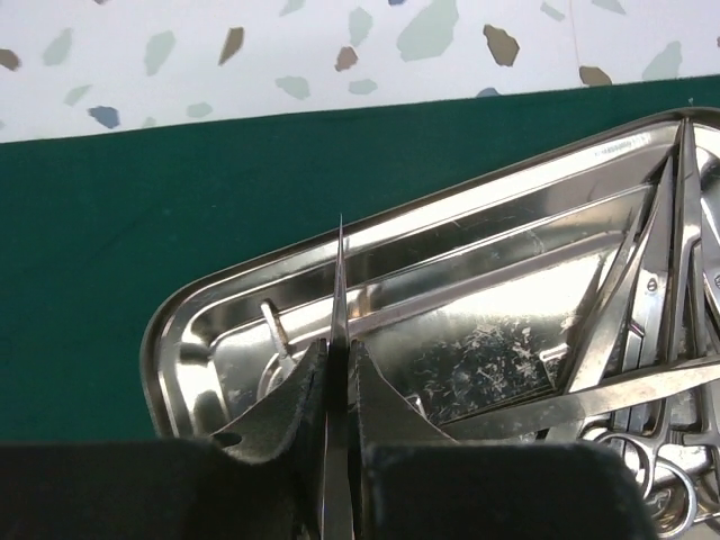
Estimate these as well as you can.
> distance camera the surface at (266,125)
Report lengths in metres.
About 0.184 m.
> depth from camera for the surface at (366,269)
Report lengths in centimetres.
About 17.2 cm.
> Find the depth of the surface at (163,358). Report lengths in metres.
About 0.174 m.
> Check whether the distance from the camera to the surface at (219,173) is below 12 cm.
Nope.
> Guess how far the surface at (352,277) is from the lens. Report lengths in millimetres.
About 172 mm.
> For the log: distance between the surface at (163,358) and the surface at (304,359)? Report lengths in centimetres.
About 8.3 cm.
